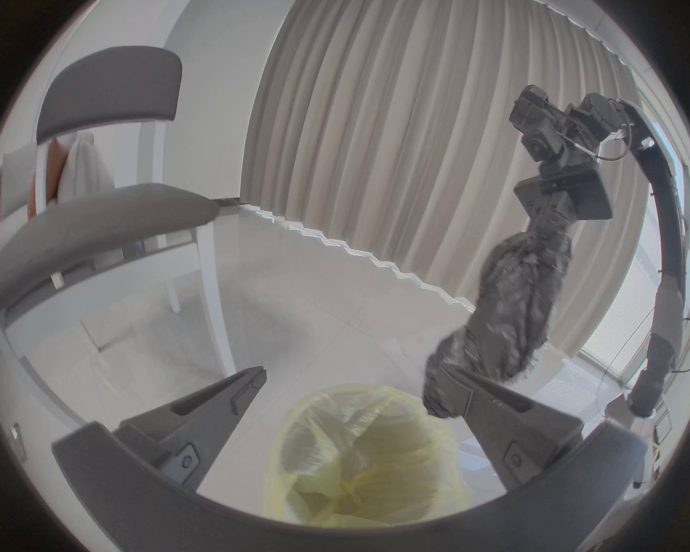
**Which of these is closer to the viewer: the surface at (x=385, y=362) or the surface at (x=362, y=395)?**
The surface at (x=362, y=395).

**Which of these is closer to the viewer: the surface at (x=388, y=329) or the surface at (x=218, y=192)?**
The surface at (x=388, y=329).

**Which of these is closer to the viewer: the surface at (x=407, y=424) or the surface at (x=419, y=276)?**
The surface at (x=407, y=424).

